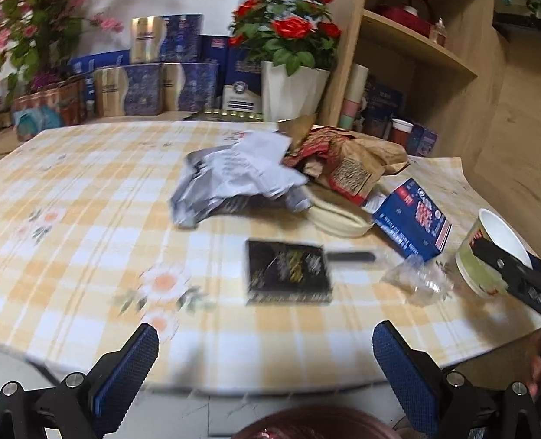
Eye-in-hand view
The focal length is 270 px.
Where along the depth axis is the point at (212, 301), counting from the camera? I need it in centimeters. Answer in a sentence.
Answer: The photo places the point at (212, 301) at a depth of 17.9 centimeters.
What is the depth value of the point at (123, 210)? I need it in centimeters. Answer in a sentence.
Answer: Seen from the camera, the point at (123, 210) lies at a depth of 24.9 centimeters.
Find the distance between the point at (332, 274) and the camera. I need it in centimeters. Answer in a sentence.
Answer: The distance from the camera to the point at (332, 274) is 22.5 centimeters.
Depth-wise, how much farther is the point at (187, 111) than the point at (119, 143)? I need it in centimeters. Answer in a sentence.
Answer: Relative to the point at (119, 143), the point at (187, 111) is further back by 35.9 centimeters.
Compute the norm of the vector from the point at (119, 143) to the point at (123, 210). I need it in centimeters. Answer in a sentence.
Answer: distance from the point at (119, 143) to the point at (123, 210) is roughly 23.7 centimeters
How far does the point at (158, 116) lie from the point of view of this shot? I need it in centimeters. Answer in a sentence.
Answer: The z-distance from the camera to the point at (158, 116) is 70.1 centimeters.
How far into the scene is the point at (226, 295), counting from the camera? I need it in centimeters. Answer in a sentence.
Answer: The photo places the point at (226, 295) at a depth of 18.6 centimeters.
